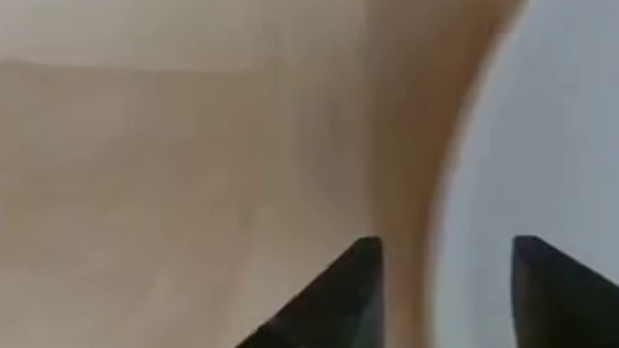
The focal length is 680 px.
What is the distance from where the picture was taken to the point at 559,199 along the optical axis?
13.4 cm

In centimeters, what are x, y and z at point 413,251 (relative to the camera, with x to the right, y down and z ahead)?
(2.2, 1.6, 13.8)

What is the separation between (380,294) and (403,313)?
0.172 feet

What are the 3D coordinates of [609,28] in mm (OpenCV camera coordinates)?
(60, -29, 127)

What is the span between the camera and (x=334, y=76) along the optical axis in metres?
0.131

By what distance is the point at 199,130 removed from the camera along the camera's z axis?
131mm

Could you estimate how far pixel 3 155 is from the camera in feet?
0.422

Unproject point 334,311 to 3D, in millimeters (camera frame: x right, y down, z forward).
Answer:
(3, 16, 79)

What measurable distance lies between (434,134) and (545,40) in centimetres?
2.8

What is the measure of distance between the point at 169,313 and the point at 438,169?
0.060 metres

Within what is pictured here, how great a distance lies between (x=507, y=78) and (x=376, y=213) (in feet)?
0.124

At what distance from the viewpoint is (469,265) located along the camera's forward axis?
5.27 inches

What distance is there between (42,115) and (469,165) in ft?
0.260

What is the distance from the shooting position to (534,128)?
130 millimetres

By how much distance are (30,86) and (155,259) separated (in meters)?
0.039

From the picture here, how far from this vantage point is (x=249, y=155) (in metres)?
0.134

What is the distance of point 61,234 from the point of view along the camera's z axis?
0.437 feet

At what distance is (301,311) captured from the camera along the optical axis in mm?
80
